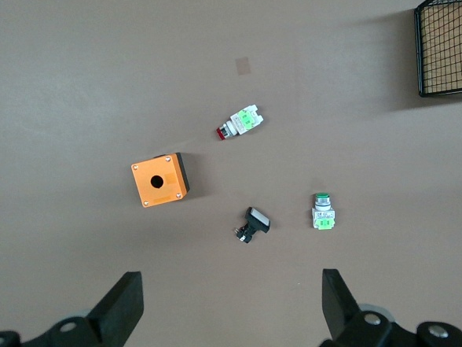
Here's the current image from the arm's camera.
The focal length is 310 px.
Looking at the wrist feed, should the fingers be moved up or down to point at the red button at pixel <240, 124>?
up

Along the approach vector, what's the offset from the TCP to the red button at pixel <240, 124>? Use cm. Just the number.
38.3

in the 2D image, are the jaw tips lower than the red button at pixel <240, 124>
yes

